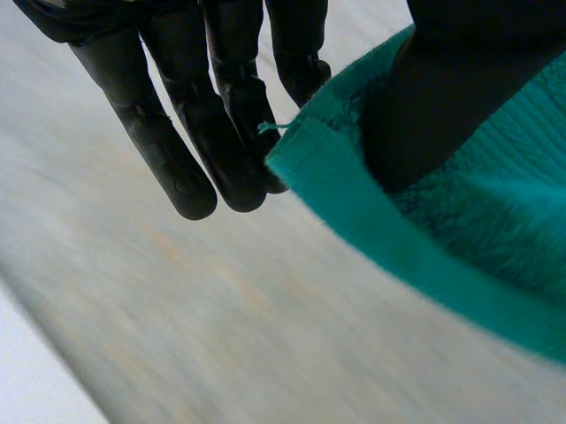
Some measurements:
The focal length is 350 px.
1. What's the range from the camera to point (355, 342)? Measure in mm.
494
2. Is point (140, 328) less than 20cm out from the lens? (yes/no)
No.
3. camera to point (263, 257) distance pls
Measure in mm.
522
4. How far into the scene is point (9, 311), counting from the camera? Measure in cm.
51.2
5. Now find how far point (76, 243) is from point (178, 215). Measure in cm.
16.2
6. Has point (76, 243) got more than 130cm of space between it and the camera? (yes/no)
No.
